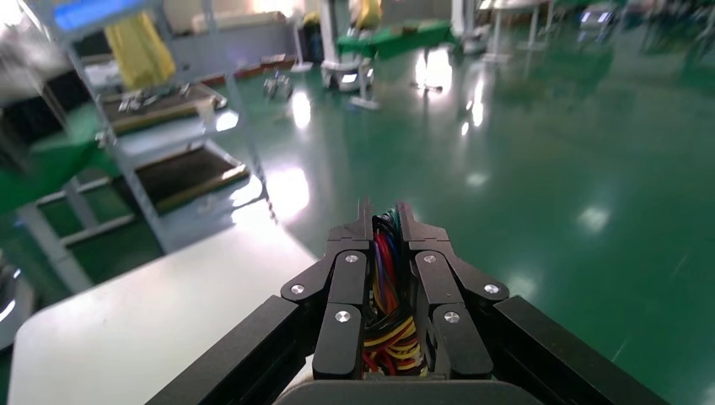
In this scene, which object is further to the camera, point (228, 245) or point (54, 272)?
point (54, 272)

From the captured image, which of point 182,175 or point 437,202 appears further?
point 437,202

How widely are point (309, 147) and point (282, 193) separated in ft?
2.41

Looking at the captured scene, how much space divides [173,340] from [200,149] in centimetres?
159.1

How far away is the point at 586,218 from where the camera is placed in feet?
6.32

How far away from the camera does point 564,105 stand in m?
3.29

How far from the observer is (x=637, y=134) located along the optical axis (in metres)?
2.65

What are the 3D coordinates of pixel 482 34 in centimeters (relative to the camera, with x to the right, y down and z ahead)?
(185.9, -262.0, 554.8)

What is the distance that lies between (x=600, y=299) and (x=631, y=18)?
646.8cm

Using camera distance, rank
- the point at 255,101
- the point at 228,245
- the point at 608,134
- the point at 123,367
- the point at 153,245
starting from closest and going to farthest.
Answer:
1. the point at 123,367
2. the point at 228,245
3. the point at 153,245
4. the point at 608,134
5. the point at 255,101

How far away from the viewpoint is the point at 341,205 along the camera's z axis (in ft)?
7.61

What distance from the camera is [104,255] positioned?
2.04m

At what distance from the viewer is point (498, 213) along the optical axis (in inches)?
81.45

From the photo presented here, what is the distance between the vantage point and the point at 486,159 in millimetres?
2603

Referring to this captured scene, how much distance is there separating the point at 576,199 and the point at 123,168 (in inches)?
87.10

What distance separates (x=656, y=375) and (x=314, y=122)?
10.255 feet

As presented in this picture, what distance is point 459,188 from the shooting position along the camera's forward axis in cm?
233.3

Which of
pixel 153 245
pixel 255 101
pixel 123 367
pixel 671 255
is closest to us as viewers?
pixel 123 367

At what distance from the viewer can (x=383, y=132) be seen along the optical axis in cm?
323.2

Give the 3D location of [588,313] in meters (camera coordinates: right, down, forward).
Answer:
(0.906, 0.424, 1.451)

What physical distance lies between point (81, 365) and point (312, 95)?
412.2cm

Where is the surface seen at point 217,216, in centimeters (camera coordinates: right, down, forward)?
(-61.6, 4.1, 159.1)

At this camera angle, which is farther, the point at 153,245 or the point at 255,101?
the point at 255,101
